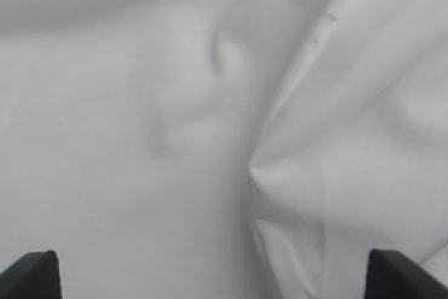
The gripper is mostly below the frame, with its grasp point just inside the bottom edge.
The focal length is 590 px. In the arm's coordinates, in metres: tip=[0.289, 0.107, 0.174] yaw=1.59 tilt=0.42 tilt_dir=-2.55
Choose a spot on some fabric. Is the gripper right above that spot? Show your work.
Fabric: pixel (218, 87)
Where the gripper would land: (255, 237)
Offset right in the image ≈ -0.017 m
Offset up in the image ≈ 0.048 m
Image right, in the arm's axes = (cos(yaw), sin(yaw)) = (cos(1.59), sin(1.59)) = (-0.019, 1.000)
Image up, in the arm's axes = (-sin(yaw), cos(yaw)) = (-1.000, -0.019)
Move = offset right × image right + offset up × image up = -0.017 × (-0.019, 1.000) + 0.048 × (-1.000, -0.019) = (-0.048, -0.018) m
Goal = tip + move = (0.289, 0.107) + (-0.048, -0.018) = (0.241, 0.089) m
Distance to move = √((-0.048)² + (-0.018)²) = 0.051 m
Lined up (within 0.02 m)? 0.051 ≥ 0.02, so no
